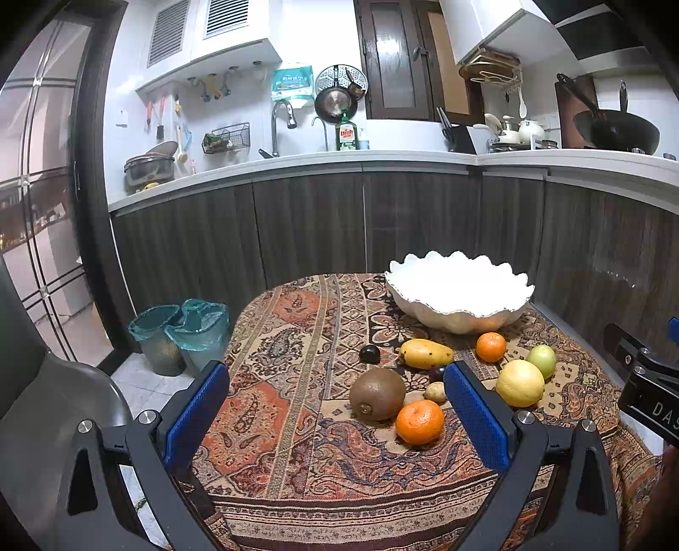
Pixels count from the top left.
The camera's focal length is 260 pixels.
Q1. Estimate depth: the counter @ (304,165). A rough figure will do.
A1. 81 cm.

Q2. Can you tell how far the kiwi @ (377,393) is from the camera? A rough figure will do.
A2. Depth: 24 cm.

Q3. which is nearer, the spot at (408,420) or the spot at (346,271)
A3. I'd say the spot at (408,420).

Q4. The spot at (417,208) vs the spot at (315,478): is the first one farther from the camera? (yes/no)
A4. yes

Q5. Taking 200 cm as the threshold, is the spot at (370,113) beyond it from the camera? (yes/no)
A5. no

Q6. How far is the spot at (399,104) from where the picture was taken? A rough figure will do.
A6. Looks like 120 cm.

